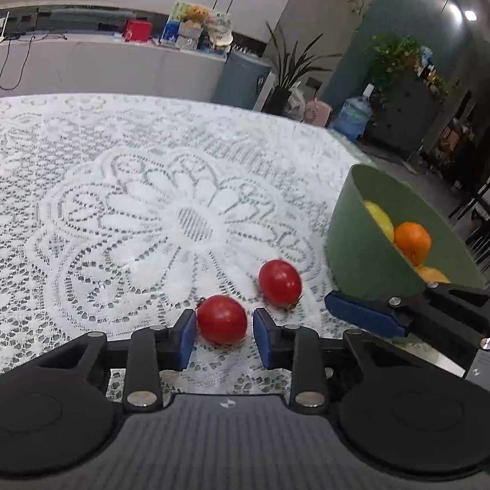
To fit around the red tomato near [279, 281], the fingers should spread 3 cm.
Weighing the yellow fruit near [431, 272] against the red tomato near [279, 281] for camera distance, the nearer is the red tomato.
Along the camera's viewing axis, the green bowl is 19 cm out.
